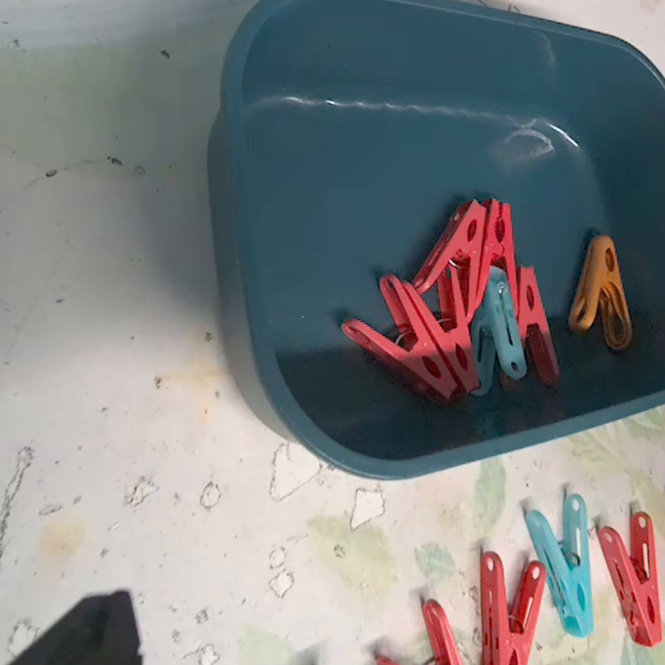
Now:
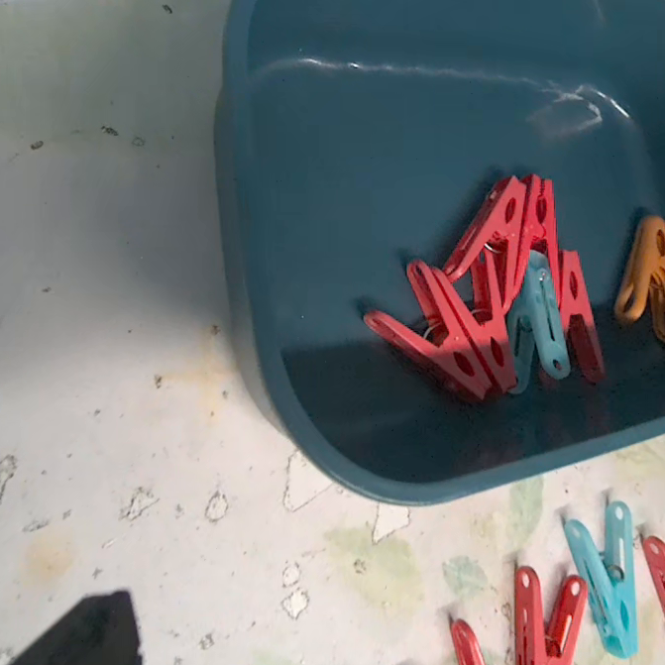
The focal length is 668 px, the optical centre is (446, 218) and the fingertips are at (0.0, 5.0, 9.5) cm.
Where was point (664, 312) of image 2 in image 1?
[613, 322]
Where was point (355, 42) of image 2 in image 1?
[332, 82]
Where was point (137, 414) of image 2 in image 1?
[139, 411]
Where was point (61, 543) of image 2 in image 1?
[73, 526]
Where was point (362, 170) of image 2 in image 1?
[339, 195]
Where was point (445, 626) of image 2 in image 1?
[417, 606]
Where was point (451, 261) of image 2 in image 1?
[419, 275]
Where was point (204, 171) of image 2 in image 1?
[199, 196]
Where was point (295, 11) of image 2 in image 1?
[280, 56]
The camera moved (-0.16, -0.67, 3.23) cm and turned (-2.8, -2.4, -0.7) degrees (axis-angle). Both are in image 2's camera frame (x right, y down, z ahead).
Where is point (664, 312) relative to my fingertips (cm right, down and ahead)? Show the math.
Match in image 1: (613, 322)
Lens distortion: small
Without the rotation = (613, 322) rotated by (2.8, 2.4, 0.7) degrees = (641, 292)
Disparity in x = 641 − 664 = -23 px
Pixels from centre = 641 − 446 = 195 px
Depth = (focal length × move right − pixels from centre × move ahead) / disparity = (668 × (-0.16) − 195 × 3.23) / (-23) = (-106.88 − 629.85) / (-23) = -736.73 / (-23) = 32.0 cm
Right of the camera ≈ 10.5 cm
Down from the camera ≈ 4.2 cm
From the fingertips = (right, down, depth) − fingertips = (10.5, 4.2, 32.0) − (0.0, 5.0, 9.5) = (10.5, -0.8, 22.5) cm
Between the fingers? no
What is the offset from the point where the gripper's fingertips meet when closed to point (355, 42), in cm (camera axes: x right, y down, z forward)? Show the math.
Match in image 1: (332, 82)
Lens distortion: small
Without the rotation = (332, 82) rotated by (2.8, 2.4, 0.7) degrees = (361, 47)
Disparity in x = 361 − 355 = 6 px, too small to triangulate
Depth ≈ 26.2 cm
Right of the camera ≈ -3.6 cm
Down from the camera ≈ -6.5 cm
From the fingertips = (right, down, depth) − fingertips = (-3.6, -6.5, 26.2) − (0.0, 5.0, 9.5) = (-3.6, -11.5, 16.7) cm
Between the fingers? no
